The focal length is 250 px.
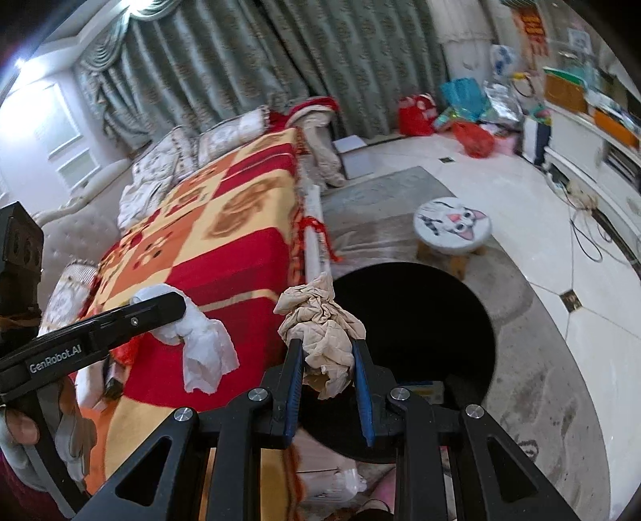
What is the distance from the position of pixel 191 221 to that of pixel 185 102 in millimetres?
1747

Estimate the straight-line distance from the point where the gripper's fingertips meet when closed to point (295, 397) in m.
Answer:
0.046

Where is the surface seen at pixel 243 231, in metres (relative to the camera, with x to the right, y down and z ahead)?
(-0.133, -0.091, 0.398)

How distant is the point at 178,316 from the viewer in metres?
0.143

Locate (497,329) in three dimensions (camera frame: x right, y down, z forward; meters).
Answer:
(0.522, 0.131, 0.595)

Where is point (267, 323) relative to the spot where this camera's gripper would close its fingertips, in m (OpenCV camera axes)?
(-0.059, 0.004, 0.125)

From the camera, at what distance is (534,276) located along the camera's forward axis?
2.081 ft

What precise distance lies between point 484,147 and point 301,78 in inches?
55.59

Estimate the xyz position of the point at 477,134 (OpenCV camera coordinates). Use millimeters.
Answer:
(989, -960, 1127)

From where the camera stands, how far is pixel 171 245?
50.3 centimetres

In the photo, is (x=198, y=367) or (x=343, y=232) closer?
(x=198, y=367)

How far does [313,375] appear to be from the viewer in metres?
0.117

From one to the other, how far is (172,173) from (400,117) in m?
1.892

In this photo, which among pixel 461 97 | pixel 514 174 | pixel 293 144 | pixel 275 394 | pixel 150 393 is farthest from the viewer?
pixel 461 97

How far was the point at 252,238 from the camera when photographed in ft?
1.219

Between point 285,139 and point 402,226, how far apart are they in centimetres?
59.6

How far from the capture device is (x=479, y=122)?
1252 mm

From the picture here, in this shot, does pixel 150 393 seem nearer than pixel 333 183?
Yes

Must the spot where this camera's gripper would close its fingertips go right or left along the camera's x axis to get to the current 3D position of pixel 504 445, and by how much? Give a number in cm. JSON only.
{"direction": "right", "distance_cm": 5.2}

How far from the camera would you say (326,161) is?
128.7 centimetres

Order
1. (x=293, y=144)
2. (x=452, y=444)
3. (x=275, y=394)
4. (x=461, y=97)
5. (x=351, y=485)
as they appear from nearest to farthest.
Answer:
(x=452, y=444), (x=275, y=394), (x=351, y=485), (x=293, y=144), (x=461, y=97)

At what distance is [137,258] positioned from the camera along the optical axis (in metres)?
0.570

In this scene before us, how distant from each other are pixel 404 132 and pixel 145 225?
6.429 ft

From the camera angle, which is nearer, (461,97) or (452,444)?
(452,444)

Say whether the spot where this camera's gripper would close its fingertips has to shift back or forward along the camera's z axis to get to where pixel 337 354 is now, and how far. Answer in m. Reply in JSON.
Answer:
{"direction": "back", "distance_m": 0.023}

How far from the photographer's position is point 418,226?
741 mm

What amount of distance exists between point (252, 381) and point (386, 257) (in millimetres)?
800
